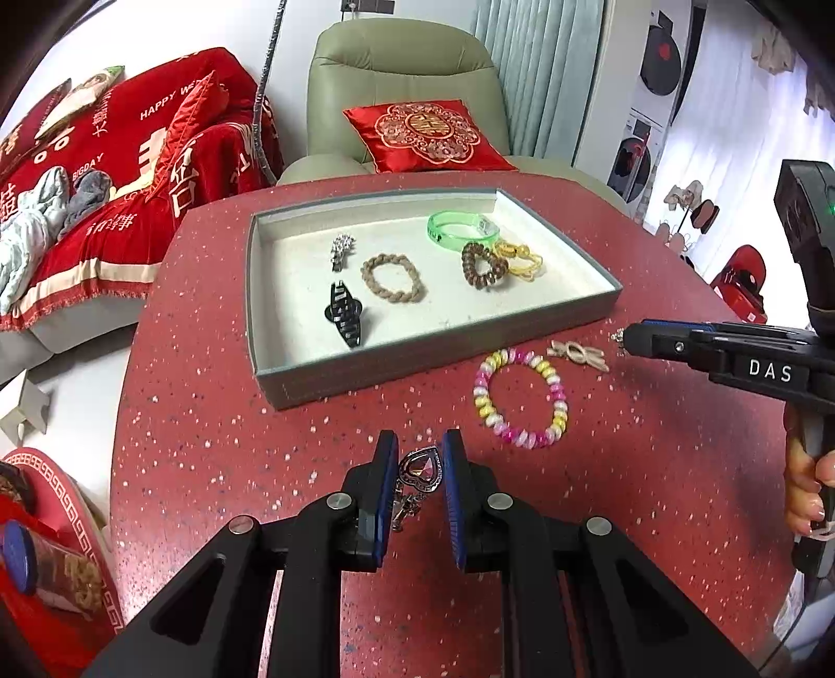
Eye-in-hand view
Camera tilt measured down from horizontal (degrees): 46 degrees
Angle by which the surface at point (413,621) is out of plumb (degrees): 90 degrees
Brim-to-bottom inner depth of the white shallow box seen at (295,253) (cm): 3.2cm
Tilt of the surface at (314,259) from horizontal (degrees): 0 degrees
